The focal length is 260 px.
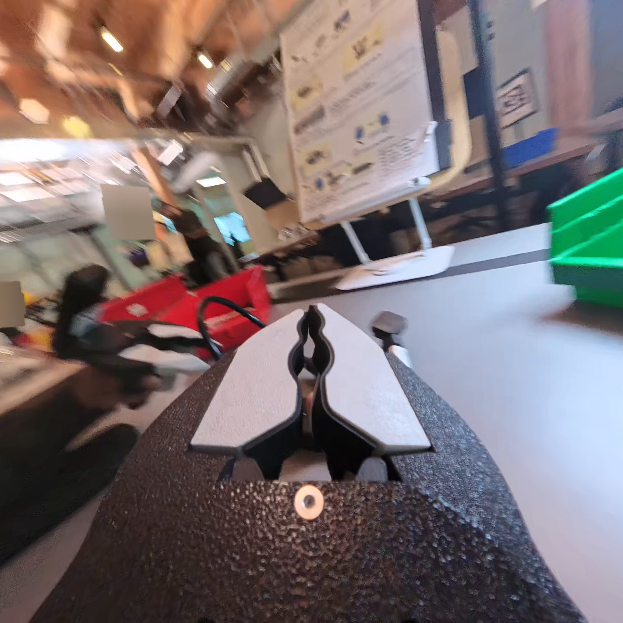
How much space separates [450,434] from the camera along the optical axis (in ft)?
0.210

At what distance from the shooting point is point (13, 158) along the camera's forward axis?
289.8 cm

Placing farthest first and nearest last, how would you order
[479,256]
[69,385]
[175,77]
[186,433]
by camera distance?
[175,77] → [479,256] → [69,385] → [186,433]

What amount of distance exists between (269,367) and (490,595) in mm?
64

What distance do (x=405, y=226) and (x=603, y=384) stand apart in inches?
65.46

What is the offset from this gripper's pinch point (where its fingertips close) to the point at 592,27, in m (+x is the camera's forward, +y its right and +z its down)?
(1.462, 1.731, -1.736)

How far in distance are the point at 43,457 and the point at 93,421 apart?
0.232 ft

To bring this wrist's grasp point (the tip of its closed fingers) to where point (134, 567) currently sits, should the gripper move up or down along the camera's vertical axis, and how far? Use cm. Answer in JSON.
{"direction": "down", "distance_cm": 4.9}

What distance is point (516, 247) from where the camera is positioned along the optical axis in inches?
17.62

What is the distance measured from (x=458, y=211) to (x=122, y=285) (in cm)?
557.2

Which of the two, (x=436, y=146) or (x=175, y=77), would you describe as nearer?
(x=436, y=146)

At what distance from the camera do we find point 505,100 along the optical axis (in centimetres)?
203.6

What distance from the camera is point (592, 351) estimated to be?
0.701ft

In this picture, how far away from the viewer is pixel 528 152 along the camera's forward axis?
1.351 meters

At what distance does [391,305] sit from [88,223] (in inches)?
258.09

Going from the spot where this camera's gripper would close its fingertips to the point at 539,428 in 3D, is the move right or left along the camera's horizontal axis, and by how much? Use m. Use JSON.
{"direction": "right", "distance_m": 0.155}

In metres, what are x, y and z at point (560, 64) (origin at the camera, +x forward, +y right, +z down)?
(1.707, 1.624, -1.616)

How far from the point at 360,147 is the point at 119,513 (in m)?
0.585

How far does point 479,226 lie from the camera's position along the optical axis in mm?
2702

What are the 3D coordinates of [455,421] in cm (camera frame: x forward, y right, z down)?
(6.7, 3.7, 2.8)

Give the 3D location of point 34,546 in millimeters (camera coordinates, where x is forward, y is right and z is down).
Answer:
(251, -266, 226)

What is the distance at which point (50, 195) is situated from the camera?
452.0 centimetres

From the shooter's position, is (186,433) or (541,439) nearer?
(186,433)

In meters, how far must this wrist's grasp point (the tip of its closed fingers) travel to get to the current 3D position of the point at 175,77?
4.830

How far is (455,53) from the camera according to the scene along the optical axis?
1.305 feet

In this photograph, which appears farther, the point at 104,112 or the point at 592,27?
the point at 104,112

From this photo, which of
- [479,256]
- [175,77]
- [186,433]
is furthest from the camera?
[175,77]
